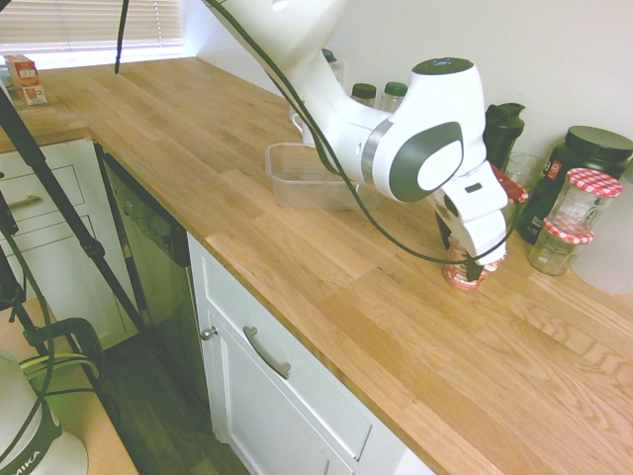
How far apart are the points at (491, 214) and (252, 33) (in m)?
0.350
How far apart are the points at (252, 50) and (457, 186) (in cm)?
30.6
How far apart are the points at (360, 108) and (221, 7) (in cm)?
24.5
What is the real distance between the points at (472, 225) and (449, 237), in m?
0.183
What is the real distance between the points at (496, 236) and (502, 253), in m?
0.034
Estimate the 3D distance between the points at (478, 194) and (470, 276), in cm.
17.3
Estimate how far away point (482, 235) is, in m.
0.493
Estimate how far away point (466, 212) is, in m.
0.480
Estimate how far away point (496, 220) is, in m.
0.490
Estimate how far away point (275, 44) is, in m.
0.299
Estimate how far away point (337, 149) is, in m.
0.487
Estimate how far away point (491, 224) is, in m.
0.490
